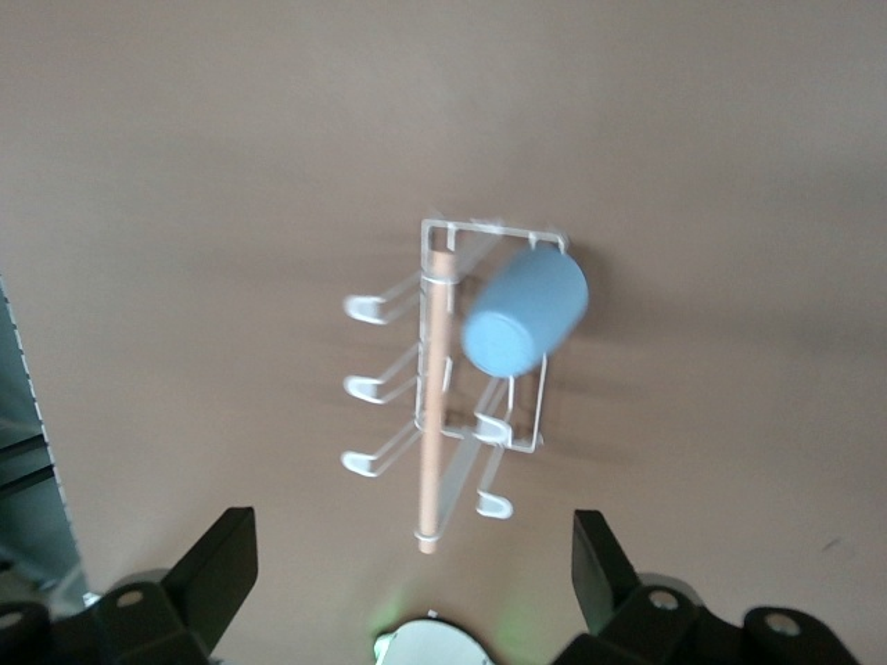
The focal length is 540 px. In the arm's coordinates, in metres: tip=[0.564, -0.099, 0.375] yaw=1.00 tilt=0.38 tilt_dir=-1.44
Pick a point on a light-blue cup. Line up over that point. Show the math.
Light-blue cup: pixel (521, 317)
Spot straight below the gripper: (526, 328)
Offset right in the image ≈ -0.004 m
Offset up in the image ≈ 0.006 m
Image right, in the arm's axes = (cos(yaw), sin(yaw)) = (cos(1.00), sin(1.00)) = (0.540, 0.841)
Image up, in the arm's axes = (-sin(yaw), cos(yaw)) = (-0.841, 0.540)
Move = offset right * image right + offset up * image up = -0.004 * (0.540, 0.841) + 0.006 * (-0.841, 0.540) = (-0.007, 0.000) m
New position = tip + move = (0.564, -0.099) + (-0.007, 0.000) = (0.557, -0.099) m
Length of the move = sqrt((-0.007)^2 + 0.000^2) = 0.007 m
Lined up to begin with (within 0.02 m)? 0.007 < 0.02, so yes
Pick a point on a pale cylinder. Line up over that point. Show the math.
Pale cylinder: pixel (441, 259)
Spot straight below the gripper: (526, 328)
Offset right in the image ≈ -0.054 m
Offset up in the image ≈ 0.047 m
Image right, in the arm's axes = (cos(yaw), sin(yaw)) = (cos(1.00), sin(1.00)) = (0.540, 0.841)
Image up, in the arm's axes = (-sin(yaw), cos(yaw)) = (-0.841, 0.540)
Move = offset right * image right + offset up * image up = -0.054 * (0.540, 0.841) + 0.047 * (-0.841, 0.540) = (-0.069, -0.020) m
New position = tip + move = (0.564, -0.099) + (-0.069, -0.020) = (0.495, -0.119) m
Length of the move = sqrt((-0.069)^2 + (-0.020)^2) = 0.072 m
Lined up to begin with (within 0.02 m)? 0.072 >= 0.02, so no
